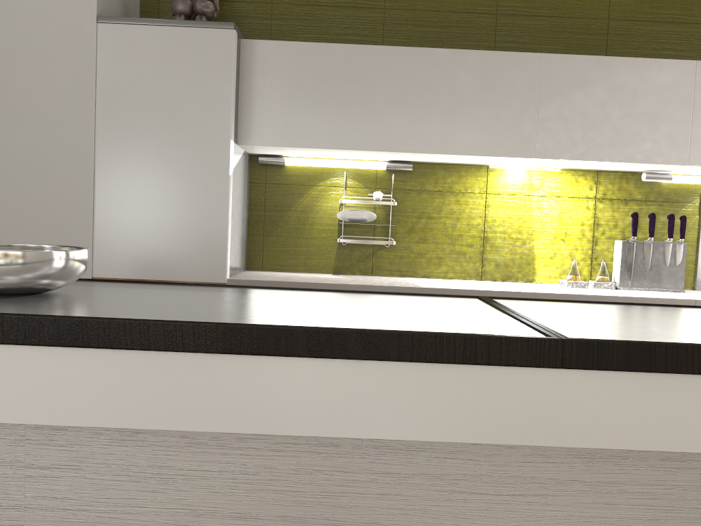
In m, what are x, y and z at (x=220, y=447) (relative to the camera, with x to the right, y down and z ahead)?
(-0.28, 0.39, 1.29)

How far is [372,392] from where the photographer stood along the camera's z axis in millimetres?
1077

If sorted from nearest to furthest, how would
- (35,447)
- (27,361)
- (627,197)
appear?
1. (27,361)
2. (35,447)
3. (627,197)

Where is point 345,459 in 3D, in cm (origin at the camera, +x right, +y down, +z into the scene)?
(-1, 42, 129)

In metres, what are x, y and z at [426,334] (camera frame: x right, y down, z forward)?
(0.13, 0.13, 1.07)

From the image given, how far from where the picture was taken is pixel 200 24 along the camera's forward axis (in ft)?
7.72

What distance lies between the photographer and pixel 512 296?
243 cm

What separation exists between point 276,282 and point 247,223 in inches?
21.5

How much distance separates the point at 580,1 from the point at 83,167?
7.61 ft

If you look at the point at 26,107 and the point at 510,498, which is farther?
the point at 26,107

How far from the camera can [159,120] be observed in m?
2.38

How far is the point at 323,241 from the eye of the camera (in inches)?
113

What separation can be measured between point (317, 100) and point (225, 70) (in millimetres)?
388

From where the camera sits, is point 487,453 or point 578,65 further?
point 578,65

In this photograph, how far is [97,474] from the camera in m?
1.29

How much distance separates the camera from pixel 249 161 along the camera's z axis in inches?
112

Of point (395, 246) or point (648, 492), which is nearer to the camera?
point (648, 492)

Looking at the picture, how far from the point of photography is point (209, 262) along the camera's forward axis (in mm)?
2413

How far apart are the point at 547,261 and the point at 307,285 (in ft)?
3.96

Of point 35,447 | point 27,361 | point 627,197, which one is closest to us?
point 27,361

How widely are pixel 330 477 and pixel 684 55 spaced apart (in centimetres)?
264

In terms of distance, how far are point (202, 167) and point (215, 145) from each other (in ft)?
0.32

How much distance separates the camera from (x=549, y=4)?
111 inches
